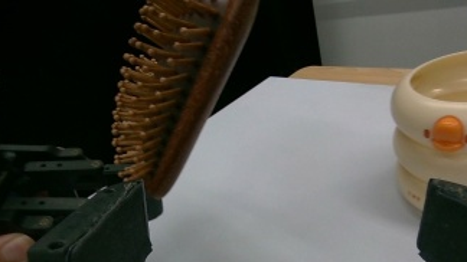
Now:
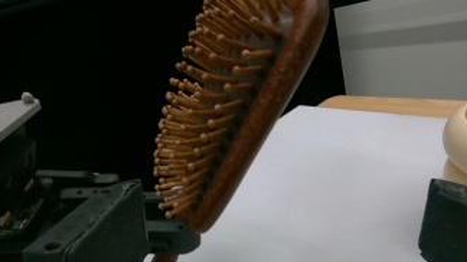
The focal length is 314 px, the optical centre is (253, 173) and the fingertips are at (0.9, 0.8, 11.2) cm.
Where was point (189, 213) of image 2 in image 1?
[146, 180]
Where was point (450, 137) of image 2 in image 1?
[396, 103]
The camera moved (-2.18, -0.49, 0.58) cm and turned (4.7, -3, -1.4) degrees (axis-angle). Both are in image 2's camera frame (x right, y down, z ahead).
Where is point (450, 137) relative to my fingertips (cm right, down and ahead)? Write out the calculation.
Match in image 1: (396, 103)
Lens distortion: small
Without the rotation = (396, 103) rotated by (-4.7, 3, 1.4) degrees = (415, 132)
Parallax in x = 415 - 450 = -35 px
Pixels from centre = 415 - 253 = 162 px
Depth = (focal length * move right - pixels from centre * move ahead) / parallax = (314 * (-2.18) - 162 * 0.58) / (-35) = (-684.52 - 93.96) / (-35) = -778.48 / (-35) = 22.2 cm
Right of the camera = (x - centre x) * depth / focal length = (450 - 253) * 22.2 / 314 = 13.9 cm
Down from the camera = (y - centre y) * depth / focal length = (137 - 173) * 22.2 / 314 = -2.5 cm
From the fingertips = (right, down, depth) - fingertips = (13.9, -2.5, 22.2) - (0.9, 0.8, 11.2) = (13.0, -3.3, 11.0) cm
Between the fingers? no
